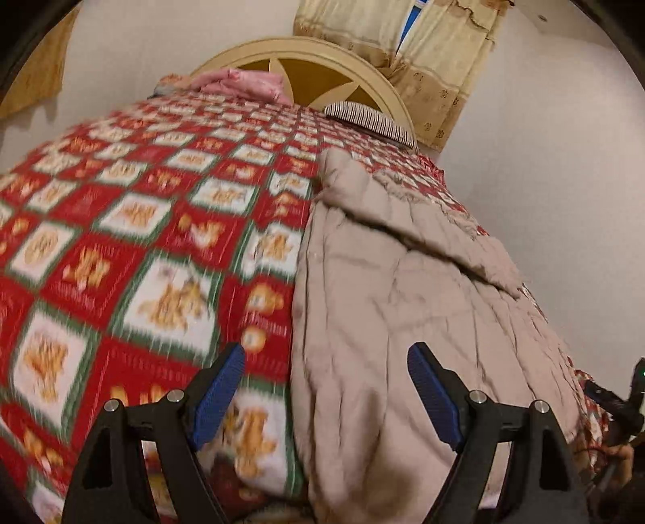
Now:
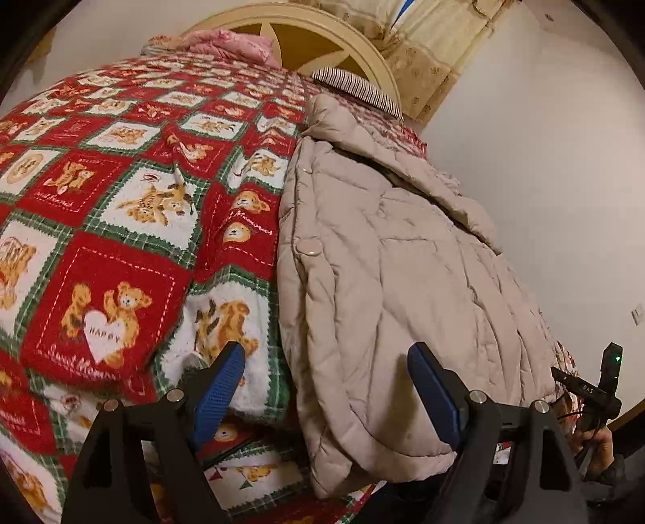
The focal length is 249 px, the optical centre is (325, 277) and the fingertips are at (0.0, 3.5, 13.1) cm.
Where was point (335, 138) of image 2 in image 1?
[347, 205]
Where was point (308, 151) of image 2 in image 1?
[319, 228]
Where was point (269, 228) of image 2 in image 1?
[284, 326]
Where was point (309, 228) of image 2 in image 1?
[319, 337]
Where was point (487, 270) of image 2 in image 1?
[502, 328]
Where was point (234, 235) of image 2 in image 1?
[250, 341]
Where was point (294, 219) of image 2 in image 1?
[305, 328]
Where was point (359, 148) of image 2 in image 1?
[371, 214]
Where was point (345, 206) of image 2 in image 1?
[356, 299]
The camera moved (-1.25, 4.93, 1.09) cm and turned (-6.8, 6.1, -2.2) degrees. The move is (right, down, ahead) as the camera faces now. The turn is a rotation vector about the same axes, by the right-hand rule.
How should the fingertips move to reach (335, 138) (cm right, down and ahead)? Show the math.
Same point in image 1: (347, 205)
Lens distortion: too large to triangulate
Estimated depth ≈ 26.6 cm
Right of the camera ≈ 1.3 cm
Down from the camera ≈ -16.8 cm
Offset = (right, down, depth) - fingertips = (1.3, -16.8, 26.6) - (0.0, 3.5, 13.1) = (1.3, -20.3, 13.5) cm
Is that point where the fingertips would close? no
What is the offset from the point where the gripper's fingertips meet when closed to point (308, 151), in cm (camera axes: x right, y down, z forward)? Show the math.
Same point in image 1: (319, 228)
Lens distortion: too large to triangulate
Estimated depth ≈ 23.9 cm
Right of the camera ≈ -1.8 cm
Down from the camera ≈ -13.3 cm
Offset = (right, down, depth) - fingertips = (-1.8, -13.3, 23.9) - (0.0, 3.5, 13.1) = (-1.8, -16.8, 10.8) cm
Is that point where the fingertips would close? no
